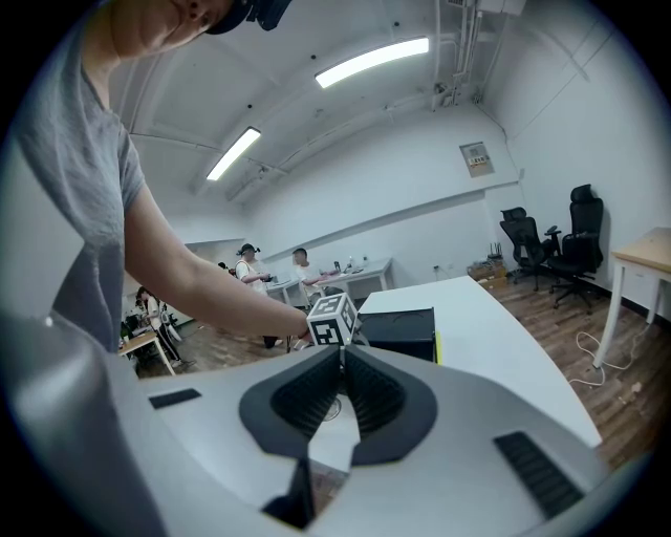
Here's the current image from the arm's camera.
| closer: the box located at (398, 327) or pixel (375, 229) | The box located at (398, 327) |
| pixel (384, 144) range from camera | 2.2 m |
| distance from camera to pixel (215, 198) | 3.0 m |
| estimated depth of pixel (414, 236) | 2.4 m |
